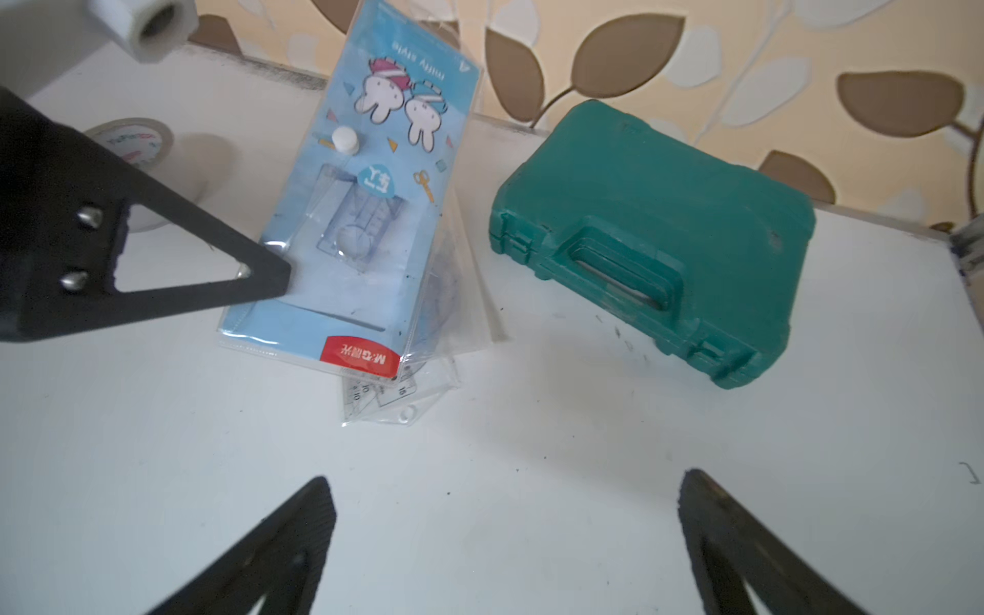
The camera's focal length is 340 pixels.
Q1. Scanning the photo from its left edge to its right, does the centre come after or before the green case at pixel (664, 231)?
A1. before

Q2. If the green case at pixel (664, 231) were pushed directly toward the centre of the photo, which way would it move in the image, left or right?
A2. left

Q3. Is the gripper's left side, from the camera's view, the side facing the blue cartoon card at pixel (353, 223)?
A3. yes

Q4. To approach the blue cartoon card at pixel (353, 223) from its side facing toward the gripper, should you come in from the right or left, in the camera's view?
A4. right

